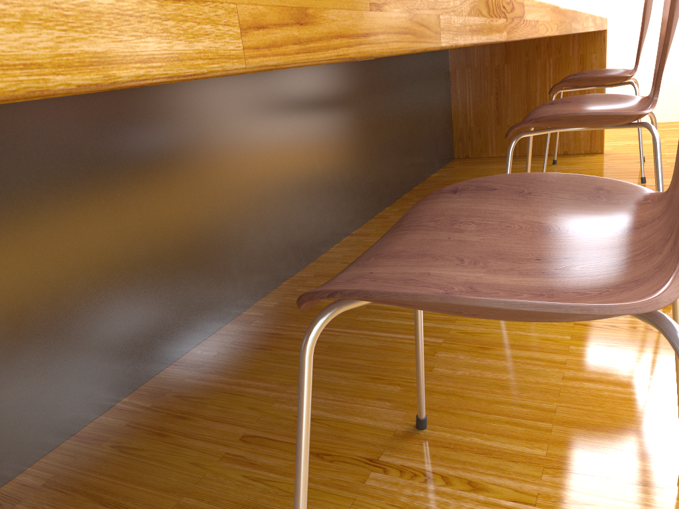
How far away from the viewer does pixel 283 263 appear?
5.30 ft

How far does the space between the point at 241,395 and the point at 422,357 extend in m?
0.39

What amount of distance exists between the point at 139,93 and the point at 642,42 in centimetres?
184

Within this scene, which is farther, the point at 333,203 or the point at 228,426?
the point at 333,203

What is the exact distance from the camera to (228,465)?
89 centimetres

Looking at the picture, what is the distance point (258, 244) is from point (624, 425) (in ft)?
3.07

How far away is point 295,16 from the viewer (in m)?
0.23

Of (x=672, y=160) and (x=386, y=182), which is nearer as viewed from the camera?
(x=386, y=182)

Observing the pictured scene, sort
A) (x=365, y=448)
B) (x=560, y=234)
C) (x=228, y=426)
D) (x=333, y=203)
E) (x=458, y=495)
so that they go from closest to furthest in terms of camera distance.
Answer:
(x=560, y=234) → (x=458, y=495) → (x=365, y=448) → (x=228, y=426) → (x=333, y=203)

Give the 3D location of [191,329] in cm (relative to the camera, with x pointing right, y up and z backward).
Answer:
(-32, -16, -128)

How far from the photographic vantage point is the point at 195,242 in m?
1.28

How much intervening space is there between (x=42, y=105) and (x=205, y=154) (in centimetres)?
41

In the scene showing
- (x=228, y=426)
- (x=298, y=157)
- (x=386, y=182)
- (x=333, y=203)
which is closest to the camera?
(x=228, y=426)

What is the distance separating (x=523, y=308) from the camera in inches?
14.6

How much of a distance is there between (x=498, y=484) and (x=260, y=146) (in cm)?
101

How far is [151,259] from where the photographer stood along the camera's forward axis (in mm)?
1168

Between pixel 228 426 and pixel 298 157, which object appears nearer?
pixel 228 426

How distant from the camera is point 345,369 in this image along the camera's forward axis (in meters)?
1.12

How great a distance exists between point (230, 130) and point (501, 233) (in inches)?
36.0

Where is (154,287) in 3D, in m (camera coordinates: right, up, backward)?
(-0.37, -0.07, -1.18)

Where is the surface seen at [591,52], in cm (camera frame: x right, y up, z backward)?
(115, 93, -269)

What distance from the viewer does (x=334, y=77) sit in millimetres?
1848

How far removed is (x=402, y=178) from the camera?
2425 mm
